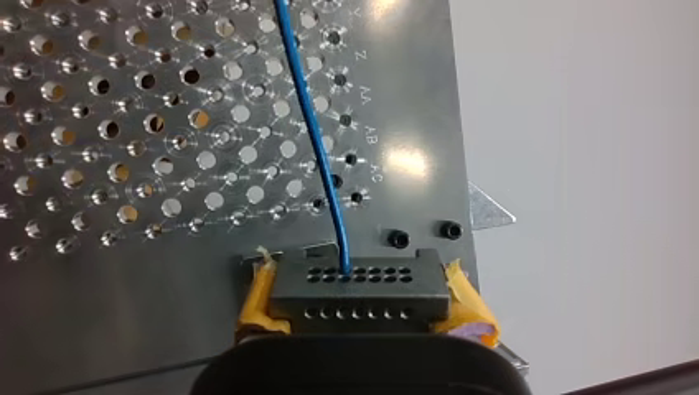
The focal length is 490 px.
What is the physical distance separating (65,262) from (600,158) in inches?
12.30

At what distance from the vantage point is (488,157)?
1.002 feet

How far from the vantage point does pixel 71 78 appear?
0.735ft

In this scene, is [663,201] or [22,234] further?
[663,201]

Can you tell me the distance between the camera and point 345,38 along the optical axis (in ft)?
0.804

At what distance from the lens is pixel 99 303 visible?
0.238m

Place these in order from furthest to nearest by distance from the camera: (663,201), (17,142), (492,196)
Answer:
(663,201), (492,196), (17,142)

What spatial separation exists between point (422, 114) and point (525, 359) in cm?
18.8

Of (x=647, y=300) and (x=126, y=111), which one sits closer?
(x=126, y=111)

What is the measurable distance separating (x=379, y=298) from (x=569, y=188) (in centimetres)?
24.5

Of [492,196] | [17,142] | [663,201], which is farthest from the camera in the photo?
[663,201]

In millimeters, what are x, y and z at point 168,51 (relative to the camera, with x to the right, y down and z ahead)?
(-84, -74, 230)

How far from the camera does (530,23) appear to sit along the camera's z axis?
0.297 m

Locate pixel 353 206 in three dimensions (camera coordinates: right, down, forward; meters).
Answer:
(0.001, -0.003, 0.256)

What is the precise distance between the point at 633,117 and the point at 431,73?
156mm

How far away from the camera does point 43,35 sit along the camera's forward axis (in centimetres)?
22.0

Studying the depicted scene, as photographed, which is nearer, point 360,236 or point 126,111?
point 126,111

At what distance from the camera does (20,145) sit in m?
0.223

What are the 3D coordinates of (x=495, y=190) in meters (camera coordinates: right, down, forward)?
(0.090, -0.013, 0.310)

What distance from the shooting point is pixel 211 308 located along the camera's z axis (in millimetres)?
248

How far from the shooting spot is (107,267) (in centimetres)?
23.7

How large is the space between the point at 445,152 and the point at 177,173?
0.446ft

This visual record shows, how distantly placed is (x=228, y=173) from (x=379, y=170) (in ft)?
0.250
